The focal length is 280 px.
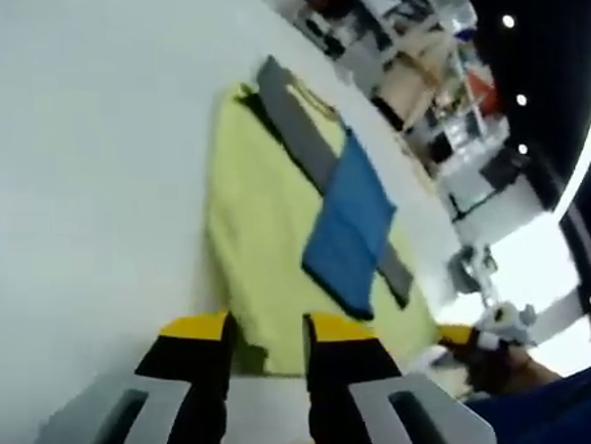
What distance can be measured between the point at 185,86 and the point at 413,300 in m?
0.380

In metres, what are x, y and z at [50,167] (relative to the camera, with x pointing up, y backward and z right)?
(0.022, -0.091, -0.113)

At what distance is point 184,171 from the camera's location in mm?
160

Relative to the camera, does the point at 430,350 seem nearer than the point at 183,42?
No

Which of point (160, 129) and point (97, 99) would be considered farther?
point (160, 129)

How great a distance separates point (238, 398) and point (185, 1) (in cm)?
47.1

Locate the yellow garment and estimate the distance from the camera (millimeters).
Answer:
(260, 217), 190 millimeters

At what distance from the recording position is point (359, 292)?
23.9 centimetres

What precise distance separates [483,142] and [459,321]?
491.4 cm

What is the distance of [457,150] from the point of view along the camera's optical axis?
4.082 meters

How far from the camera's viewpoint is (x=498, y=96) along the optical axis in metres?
3.708

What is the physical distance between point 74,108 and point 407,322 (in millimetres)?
386

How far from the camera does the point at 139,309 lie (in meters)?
0.104

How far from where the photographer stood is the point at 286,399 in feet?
0.460

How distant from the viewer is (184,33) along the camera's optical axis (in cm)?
24.3

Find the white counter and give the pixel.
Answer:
(11, 138)

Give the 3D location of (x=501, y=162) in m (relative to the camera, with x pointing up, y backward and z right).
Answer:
(0.430, -1.834, 1.739)

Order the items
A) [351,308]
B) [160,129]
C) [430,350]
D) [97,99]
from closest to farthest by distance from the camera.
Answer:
[97,99] → [160,129] → [351,308] → [430,350]

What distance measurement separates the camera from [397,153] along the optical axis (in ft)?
3.404
